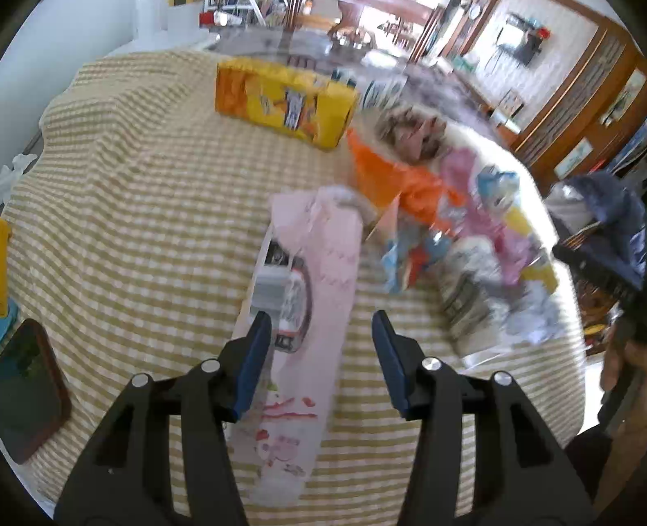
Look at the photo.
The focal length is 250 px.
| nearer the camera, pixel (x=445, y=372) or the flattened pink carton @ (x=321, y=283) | Pixel (x=445, y=372) |
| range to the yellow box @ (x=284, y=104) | 18.9 cm |
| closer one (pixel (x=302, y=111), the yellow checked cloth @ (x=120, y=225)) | The yellow checked cloth @ (x=120, y=225) |
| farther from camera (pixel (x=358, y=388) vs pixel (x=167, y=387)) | Pixel (x=358, y=388) |
